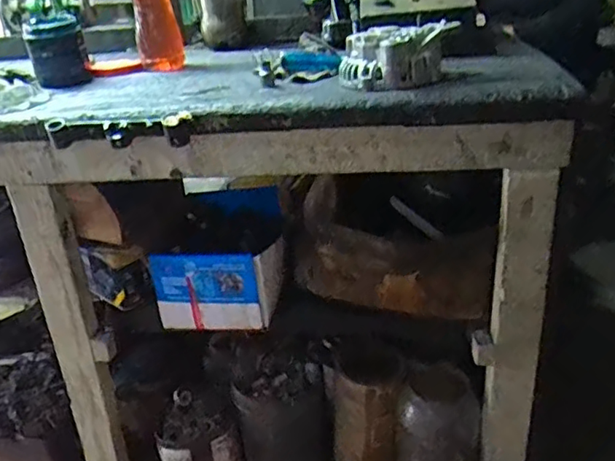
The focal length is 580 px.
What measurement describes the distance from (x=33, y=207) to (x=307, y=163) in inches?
16.82

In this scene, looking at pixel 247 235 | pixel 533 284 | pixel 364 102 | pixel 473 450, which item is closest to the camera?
pixel 364 102

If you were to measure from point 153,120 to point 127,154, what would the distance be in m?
0.093

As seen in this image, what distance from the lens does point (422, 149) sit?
77.9 cm

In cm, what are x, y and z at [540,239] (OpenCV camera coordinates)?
(32.8, 1.3, 81.6)

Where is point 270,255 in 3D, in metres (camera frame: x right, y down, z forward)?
(-0.060, 0.041, 0.950)

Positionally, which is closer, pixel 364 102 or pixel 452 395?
pixel 364 102

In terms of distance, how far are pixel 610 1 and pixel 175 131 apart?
75.93 inches

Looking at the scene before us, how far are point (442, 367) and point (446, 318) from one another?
0.145m

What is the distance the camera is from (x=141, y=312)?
1.031m

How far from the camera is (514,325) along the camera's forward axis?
0.880m

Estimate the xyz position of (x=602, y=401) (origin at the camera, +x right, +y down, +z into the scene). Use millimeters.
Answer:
(571, 330, 1119)

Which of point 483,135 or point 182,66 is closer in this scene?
point 483,135

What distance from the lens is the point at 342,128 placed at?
30.39 inches

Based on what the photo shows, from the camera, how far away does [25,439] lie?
3.594 ft

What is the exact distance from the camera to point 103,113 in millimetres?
801

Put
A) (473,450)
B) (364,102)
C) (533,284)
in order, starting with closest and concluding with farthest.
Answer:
1. (364,102)
2. (533,284)
3. (473,450)

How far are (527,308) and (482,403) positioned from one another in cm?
22.7

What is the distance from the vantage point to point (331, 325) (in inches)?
48.60

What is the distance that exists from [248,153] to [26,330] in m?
0.950

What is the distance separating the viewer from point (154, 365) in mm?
1187

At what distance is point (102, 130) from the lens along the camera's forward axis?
2.544 ft
